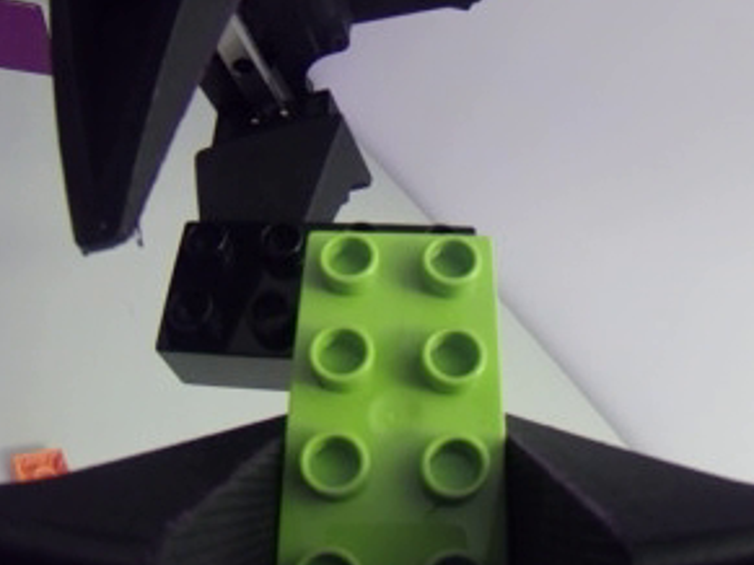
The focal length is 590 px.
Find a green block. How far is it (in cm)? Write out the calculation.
Location: (392, 483)
Opposite edges: (288, 432), (503, 432)
Size in pixels = 503 - 288 = 215 px
Physical size ≈ 3.4 cm
Depth = focal length × physical size / size in pixels = 590 × 3.4 / 215 = 9.3 cm
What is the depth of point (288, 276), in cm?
11.7
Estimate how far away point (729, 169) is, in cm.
65.3
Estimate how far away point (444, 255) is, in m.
0.103
